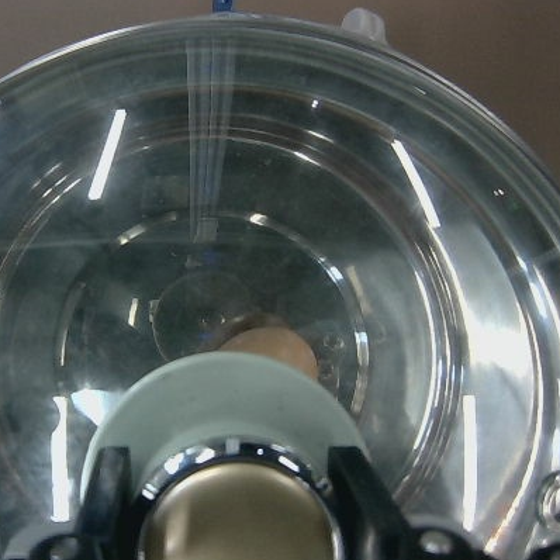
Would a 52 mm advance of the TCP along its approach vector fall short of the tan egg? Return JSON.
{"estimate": true}
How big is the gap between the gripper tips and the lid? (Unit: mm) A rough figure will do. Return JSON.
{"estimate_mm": 132}
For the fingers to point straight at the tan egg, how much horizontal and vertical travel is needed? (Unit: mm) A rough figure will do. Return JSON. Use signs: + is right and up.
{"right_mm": 30, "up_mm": 4}
